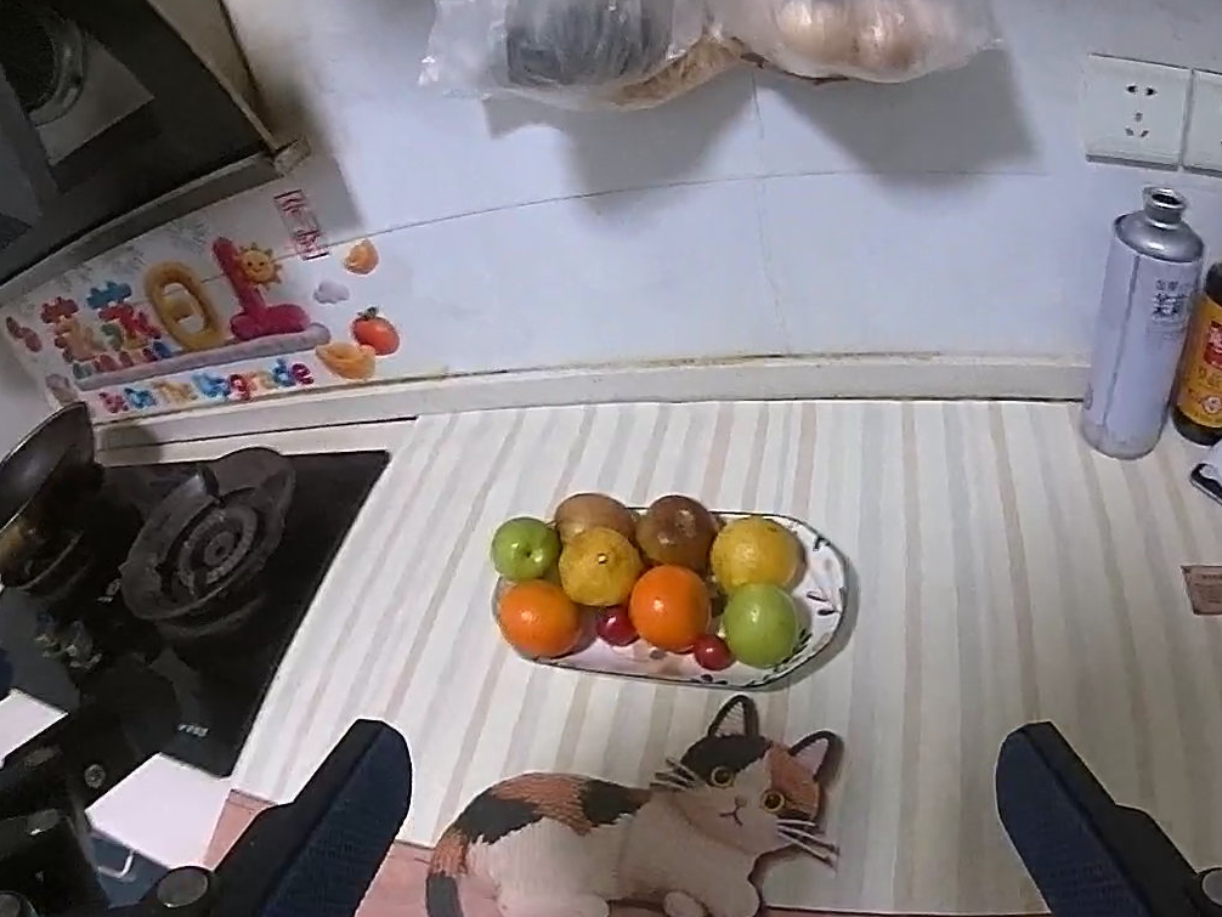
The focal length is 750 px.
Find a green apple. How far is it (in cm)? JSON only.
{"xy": [763, 622], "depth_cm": 49.8}
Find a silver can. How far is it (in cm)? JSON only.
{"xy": [1154, 249], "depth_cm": 46.8}
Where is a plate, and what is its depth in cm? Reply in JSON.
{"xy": [824, 583], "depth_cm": 55.6}
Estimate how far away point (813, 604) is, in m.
0.552
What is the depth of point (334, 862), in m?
0.084
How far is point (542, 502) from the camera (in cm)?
69.5
